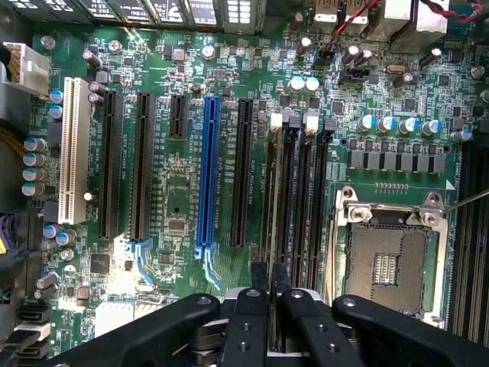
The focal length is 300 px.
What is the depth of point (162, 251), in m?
0.188
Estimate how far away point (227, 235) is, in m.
0.189
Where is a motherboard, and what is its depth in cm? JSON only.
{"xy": [219, 154], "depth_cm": 18.7}
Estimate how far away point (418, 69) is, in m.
0.187
